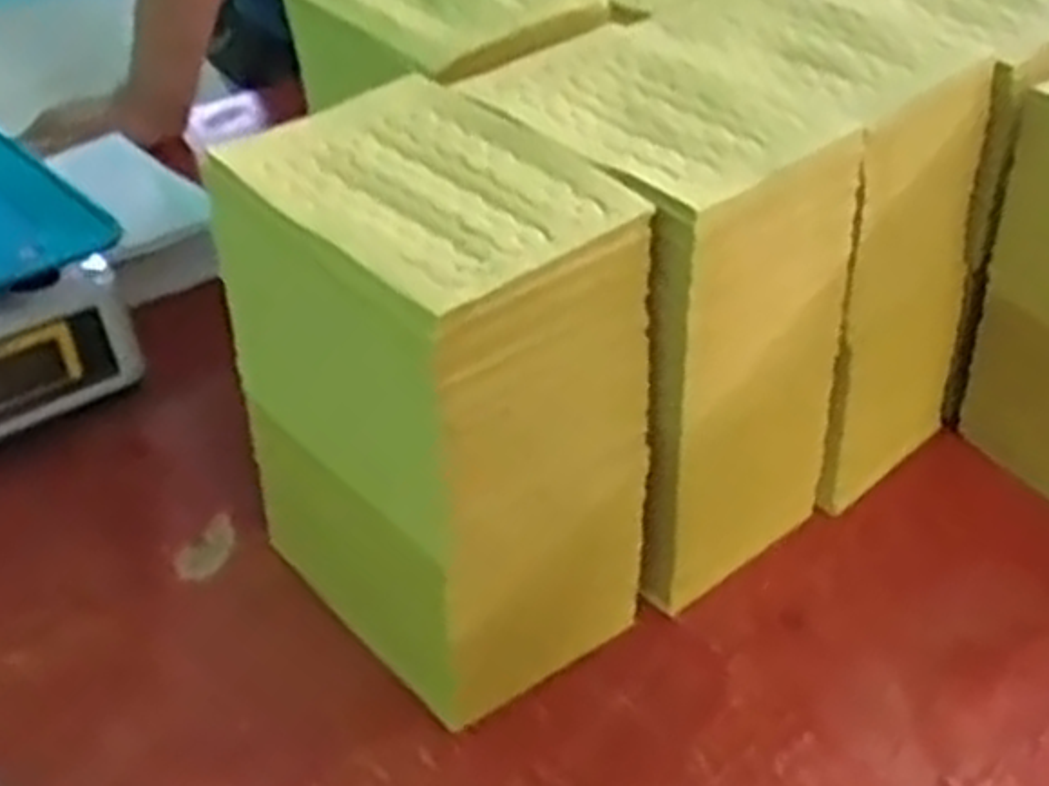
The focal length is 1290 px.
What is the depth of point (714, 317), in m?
0.600
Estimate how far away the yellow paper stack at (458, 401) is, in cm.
59.6
